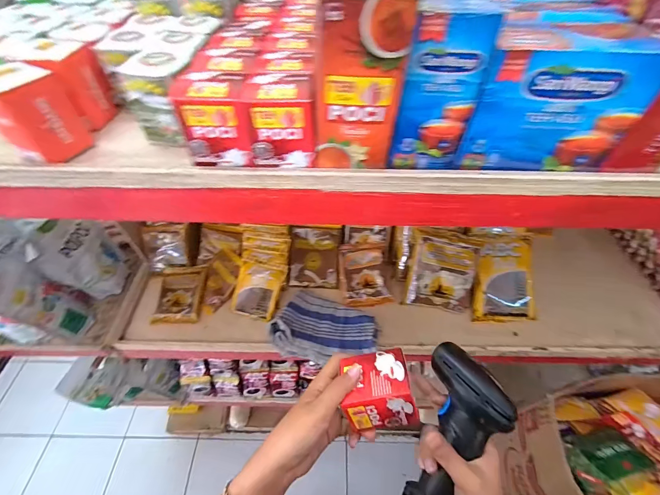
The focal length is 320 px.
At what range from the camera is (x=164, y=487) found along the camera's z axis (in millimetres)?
1237

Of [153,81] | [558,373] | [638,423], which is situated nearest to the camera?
[153,81]

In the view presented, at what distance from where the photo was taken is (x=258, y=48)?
318 millimetres

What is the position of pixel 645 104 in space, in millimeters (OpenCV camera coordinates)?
(244, -111, 244)

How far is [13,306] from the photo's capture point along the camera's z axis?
0.513 m

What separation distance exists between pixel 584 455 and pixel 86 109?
0.933m

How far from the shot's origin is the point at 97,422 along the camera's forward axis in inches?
53.76

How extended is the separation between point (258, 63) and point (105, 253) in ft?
1.888

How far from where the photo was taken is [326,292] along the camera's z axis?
2.236 feet

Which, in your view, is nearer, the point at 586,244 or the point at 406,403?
the point at 406,403

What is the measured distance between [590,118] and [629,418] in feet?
2.391

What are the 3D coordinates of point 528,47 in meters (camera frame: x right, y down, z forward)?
(0.138, -0.140, 0.220)

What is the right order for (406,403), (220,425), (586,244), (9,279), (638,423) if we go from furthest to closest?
(220,425)
(586,244)
(638,423)
(9,279)
(406,403)

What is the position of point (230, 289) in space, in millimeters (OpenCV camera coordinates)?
(-209, 88, 662)

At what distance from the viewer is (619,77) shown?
0.228 metres

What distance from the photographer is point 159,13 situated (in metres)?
0.379

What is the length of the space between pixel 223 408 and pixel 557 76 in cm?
142.9

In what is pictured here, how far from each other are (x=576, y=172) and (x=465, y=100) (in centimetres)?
14.0

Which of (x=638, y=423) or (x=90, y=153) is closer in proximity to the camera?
(x=90, y=153)

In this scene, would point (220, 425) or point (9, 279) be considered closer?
point (9, 279)

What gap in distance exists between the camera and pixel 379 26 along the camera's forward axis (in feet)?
0.661

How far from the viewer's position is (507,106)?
251mm

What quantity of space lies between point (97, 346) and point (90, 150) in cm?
45.2
